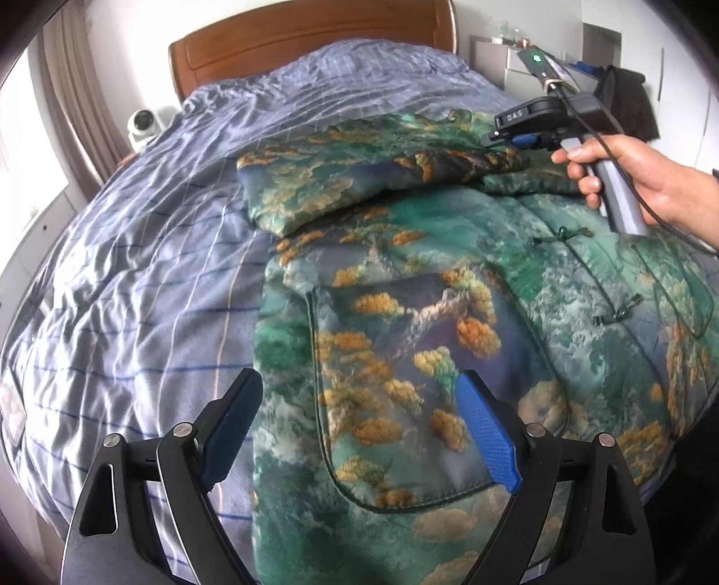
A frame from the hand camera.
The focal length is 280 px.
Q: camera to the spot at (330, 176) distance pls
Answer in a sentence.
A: Its depth is about 257 mm.
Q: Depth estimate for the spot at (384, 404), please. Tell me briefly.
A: Estimated at 136 mm.
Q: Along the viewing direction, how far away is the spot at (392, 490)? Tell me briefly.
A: 105 mm from the camera.
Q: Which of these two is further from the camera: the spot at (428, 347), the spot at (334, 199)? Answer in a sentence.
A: The spot at (334, 199) is farther.
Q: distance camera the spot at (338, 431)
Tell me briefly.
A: About 127 mm from the camera.
